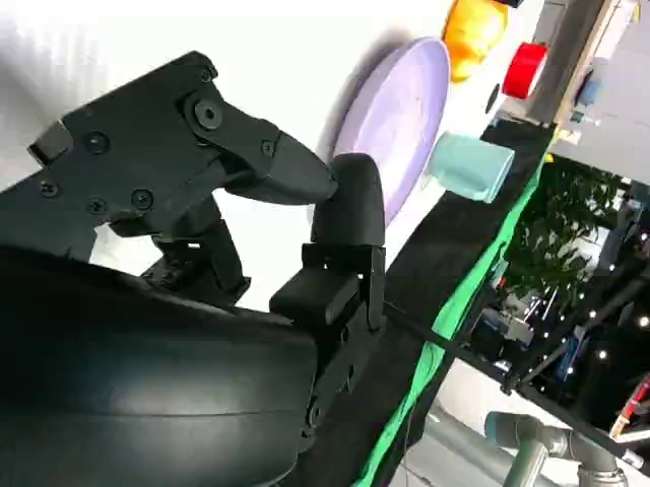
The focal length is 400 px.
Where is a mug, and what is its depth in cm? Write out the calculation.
Pixel: (468, 167)
Opposite edges: (459, 195), (478, 138)
Apparent span = sqrt((478 - 459)^2 + (195 - 138)^2) = 60 px
Real span: about 8.3 cm
Depth = focal length * real span / apparent span = 400 * 8.3 / 60 = 55.3 cm
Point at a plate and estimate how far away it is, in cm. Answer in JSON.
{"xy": [396, 111], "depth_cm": 37.6}
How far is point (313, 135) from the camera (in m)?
0.276
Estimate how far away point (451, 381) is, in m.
1.871
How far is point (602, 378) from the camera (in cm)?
473.7
